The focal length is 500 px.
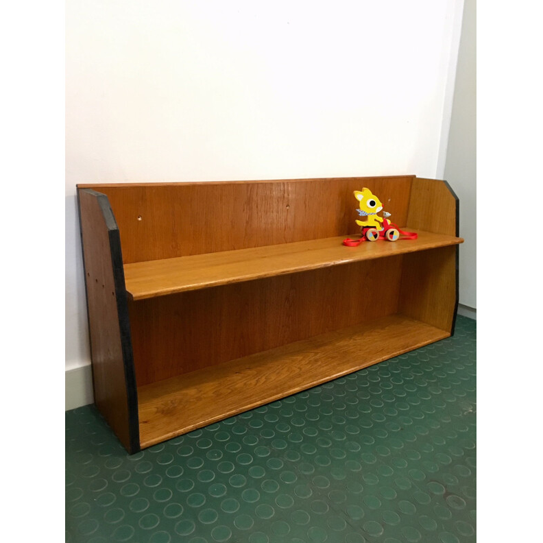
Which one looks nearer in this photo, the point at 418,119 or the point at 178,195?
the point at 178,195

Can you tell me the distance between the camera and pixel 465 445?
1.80m

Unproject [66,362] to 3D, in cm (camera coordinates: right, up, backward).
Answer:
(-80, -35, -195)

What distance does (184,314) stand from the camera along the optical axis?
6.89ft

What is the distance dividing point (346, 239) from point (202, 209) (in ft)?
2.44

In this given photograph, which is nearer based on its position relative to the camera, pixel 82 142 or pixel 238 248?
pixel 82 142

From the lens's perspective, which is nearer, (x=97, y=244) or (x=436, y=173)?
(x=97, y=244)

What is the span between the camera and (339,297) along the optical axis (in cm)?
265

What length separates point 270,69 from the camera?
7.02 ft

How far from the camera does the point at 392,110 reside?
2.66 meters

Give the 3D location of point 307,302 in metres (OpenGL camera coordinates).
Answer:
(0.18, -0.16, -2.51)

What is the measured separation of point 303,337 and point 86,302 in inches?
43.7

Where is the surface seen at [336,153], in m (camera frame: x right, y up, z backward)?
(0.32, 0.58, -2.48)

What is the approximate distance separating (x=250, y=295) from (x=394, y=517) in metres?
1.12

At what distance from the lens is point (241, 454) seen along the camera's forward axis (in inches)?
66.7

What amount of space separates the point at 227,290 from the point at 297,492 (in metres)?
0.93

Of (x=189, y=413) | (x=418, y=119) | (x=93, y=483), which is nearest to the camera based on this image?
(x=93, y=483)

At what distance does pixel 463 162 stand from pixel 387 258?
2.41ft

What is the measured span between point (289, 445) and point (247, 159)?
1.18m

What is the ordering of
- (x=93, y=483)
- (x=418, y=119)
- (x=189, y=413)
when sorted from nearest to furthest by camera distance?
(x=93, y=483)
(x=189, y=413)
(x=418, y=119)

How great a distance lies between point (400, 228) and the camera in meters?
2.84

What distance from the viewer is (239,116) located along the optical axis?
82.7 inches

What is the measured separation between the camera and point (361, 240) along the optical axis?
2.41 m
